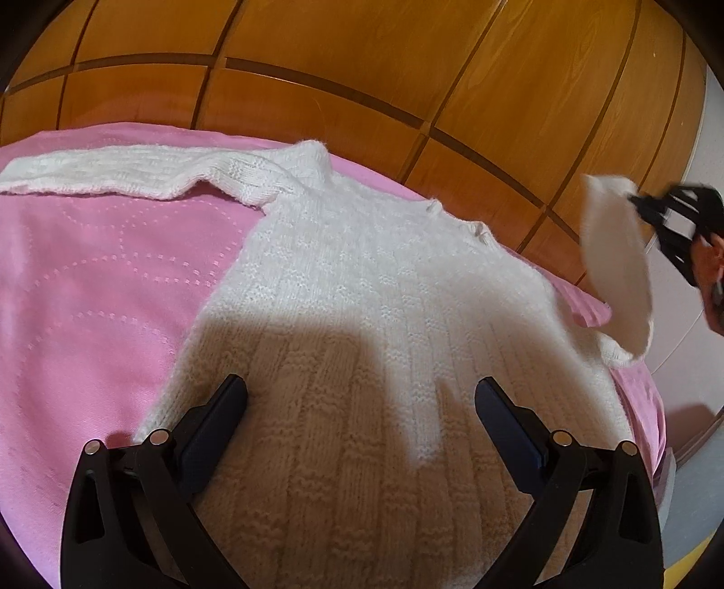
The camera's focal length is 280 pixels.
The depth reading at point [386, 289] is 0.188 m.
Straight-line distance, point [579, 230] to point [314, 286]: 0.892 m.
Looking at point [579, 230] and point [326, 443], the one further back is point [579, 230].
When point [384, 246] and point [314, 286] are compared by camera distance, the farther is point [384, 246].
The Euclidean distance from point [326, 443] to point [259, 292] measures 0.085 m.
